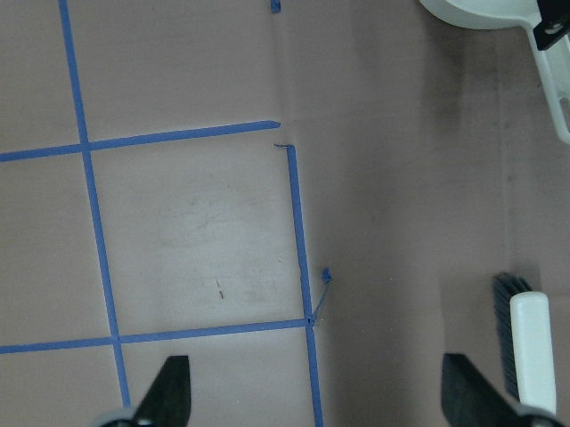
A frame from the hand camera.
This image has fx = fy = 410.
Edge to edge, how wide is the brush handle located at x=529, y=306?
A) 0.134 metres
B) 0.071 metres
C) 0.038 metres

C

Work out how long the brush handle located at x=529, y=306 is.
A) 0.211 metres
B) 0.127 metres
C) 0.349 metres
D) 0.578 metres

B

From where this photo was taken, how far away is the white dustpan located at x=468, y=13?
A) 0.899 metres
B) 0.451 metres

B

